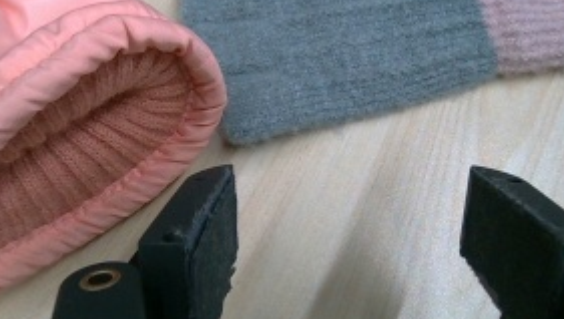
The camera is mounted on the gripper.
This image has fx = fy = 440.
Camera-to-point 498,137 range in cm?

14.7 cm or so.

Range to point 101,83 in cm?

Maybe 10.1 cm.

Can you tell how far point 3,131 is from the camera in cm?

Close to 8.3 cm.

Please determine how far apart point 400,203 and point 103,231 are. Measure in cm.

I get 8.6 cm.

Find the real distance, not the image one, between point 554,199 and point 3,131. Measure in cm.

They're about 15.3 cm apart.

